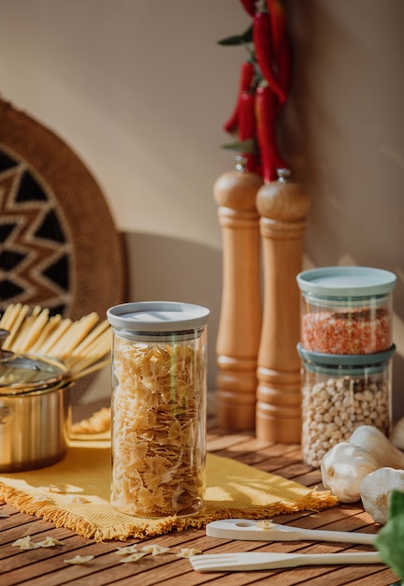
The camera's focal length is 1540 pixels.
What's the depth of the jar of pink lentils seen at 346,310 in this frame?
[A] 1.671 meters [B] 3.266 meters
A

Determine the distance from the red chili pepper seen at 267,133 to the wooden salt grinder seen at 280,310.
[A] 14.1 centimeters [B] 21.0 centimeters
B

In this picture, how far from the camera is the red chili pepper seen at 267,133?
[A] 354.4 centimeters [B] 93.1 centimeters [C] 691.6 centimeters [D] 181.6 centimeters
D

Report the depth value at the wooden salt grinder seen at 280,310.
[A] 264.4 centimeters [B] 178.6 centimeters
B

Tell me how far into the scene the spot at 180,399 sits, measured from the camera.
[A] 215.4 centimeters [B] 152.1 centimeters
B

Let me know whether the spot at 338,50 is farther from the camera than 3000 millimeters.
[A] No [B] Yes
A

